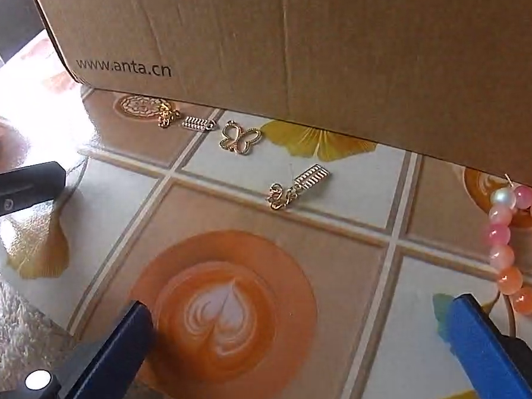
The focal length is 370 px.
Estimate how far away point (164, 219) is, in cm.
13.8
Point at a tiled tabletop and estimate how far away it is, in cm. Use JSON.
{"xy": [242, 226], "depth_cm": 13.6}
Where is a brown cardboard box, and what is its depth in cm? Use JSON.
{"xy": [349, 24], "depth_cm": 11.4}
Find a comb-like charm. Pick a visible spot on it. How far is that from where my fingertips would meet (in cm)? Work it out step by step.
Where the fingertips would meet: at (301, 302), depth ≈ 12.9 cm
Comb-like charm: at (299, 187), depth ≈ 14.4 cm
Ahead = object depth - fingertip depth = 14.4 - 12.9 = 1.5 cm
Right of the fingertips ≈ -0.1 cm
Down from the fingertips ≈ -4.2 cm
Total distance = √(ahead² + right² + down²) = √(1.5² + (-0.1)² + (-4.2)²) = 4.5 cm
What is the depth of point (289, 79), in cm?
14.5
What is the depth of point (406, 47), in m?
0.11
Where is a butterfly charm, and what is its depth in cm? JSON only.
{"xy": [241, 138], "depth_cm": 16.3}
